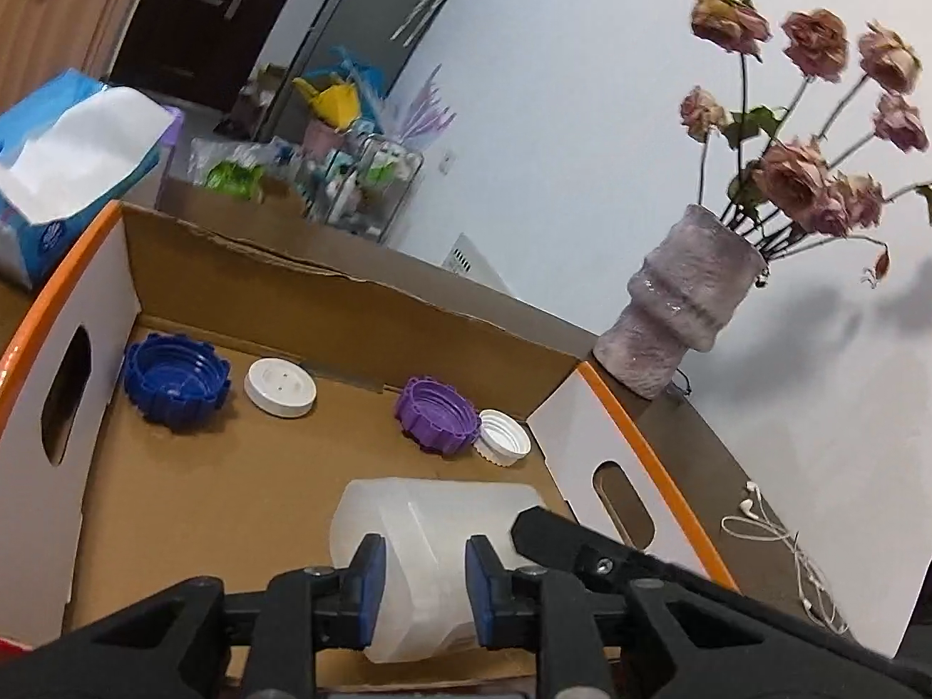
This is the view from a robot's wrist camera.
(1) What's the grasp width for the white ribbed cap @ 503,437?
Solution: 3.9 cm
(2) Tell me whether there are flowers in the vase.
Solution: Yes, there are several flowers in the vase.
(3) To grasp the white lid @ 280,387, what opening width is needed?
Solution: 4.1 cm
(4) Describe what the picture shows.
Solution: A black gripper is positioned at a translucent white container in an open cardboard box that also holds blue, purple and white caps, with a vase of pink flowers, a tissue pack and white earphones around it.
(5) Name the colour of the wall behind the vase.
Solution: White
